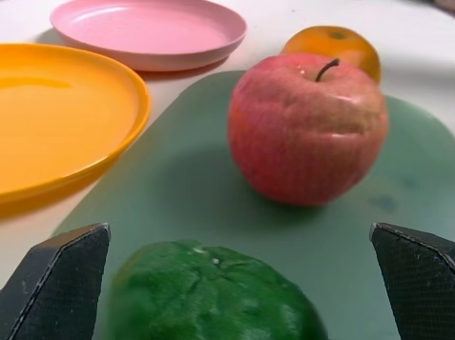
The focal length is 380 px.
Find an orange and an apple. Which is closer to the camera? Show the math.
Orange: at (331, 46), depth ≈ 25.6 cm
Apple: at (309, 127), depth ≈ 16.5 cm
Comparison: 16.5 < 25.6
Closer to the camera: apple
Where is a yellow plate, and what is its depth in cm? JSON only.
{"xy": [6, 116], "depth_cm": 26.8}
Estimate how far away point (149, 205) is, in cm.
20.6
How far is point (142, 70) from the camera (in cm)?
32.7
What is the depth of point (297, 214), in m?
0.206
